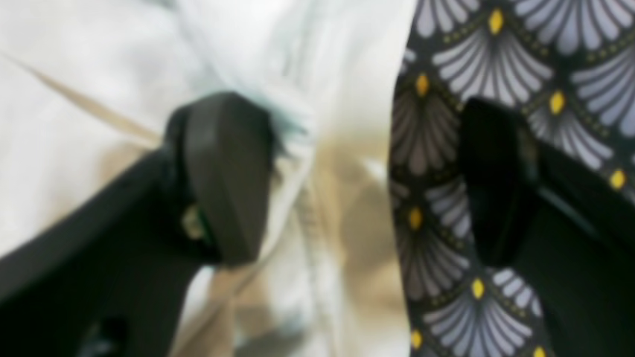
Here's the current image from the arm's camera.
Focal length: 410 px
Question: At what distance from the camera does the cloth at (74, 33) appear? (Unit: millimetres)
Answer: roughly 104 millimetres

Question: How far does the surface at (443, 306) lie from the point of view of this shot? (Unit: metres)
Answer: roughly 0.127 metres

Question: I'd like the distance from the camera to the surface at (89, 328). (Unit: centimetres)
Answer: roughly 6.8 centimetres

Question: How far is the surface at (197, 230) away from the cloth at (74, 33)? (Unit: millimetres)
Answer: roughly 60 millimetres

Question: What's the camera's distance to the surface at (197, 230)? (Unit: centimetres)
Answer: roughly 8.8 centimetres

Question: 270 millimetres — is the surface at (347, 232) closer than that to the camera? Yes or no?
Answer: yes

